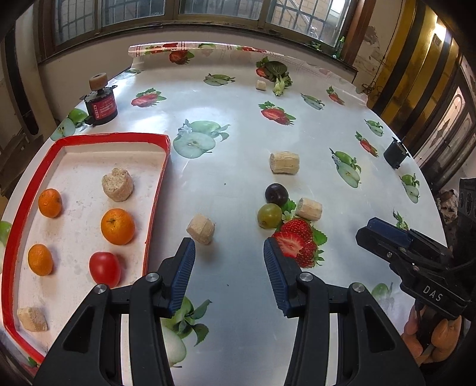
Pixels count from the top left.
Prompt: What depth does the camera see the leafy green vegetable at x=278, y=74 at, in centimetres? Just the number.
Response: 43.1

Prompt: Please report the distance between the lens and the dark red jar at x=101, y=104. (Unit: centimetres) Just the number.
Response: 23.0

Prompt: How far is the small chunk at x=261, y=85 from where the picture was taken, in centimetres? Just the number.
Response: 39.2

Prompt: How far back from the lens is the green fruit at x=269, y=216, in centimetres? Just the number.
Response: 18.1

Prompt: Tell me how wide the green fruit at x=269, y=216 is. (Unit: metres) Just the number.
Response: 0.027

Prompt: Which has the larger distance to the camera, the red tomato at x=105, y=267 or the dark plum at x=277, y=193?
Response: dark plum

